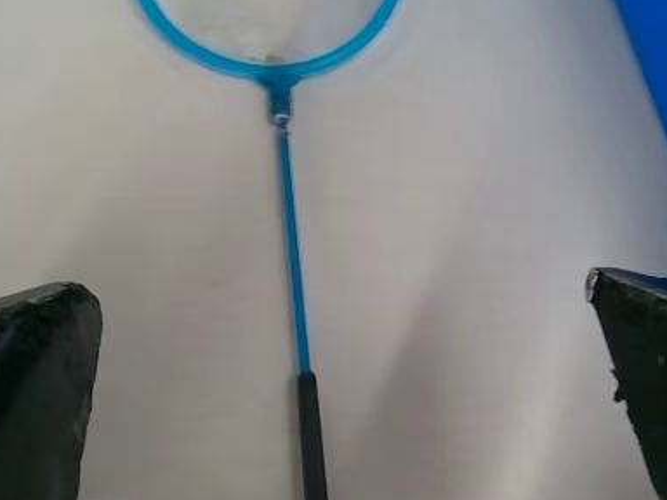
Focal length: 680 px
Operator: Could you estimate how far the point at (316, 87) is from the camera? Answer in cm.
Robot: 17.5
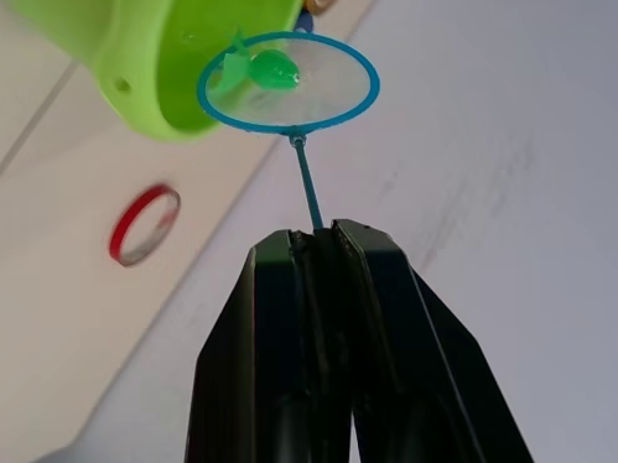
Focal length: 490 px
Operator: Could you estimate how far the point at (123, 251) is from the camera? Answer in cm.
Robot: 43.6
